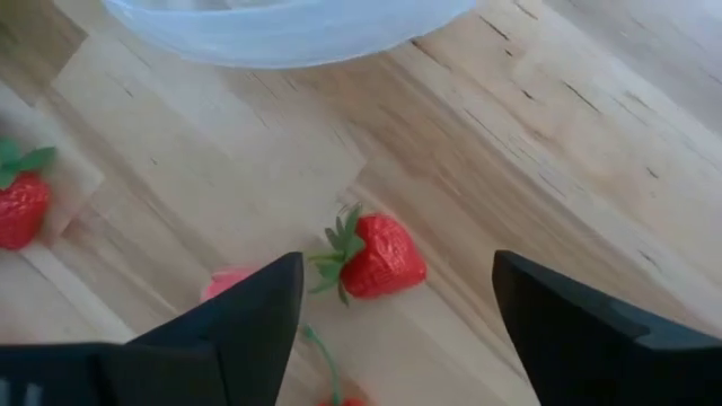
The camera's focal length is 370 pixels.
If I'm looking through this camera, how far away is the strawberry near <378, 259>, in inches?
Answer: 4.9 in.
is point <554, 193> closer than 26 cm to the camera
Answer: Yes.
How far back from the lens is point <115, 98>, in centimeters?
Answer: 16.5 cm.
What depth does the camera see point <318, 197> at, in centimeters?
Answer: 15.5 cm.
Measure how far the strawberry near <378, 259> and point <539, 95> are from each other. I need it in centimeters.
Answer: 9.4 cm.
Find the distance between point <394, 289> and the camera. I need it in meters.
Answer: 0.134 m.
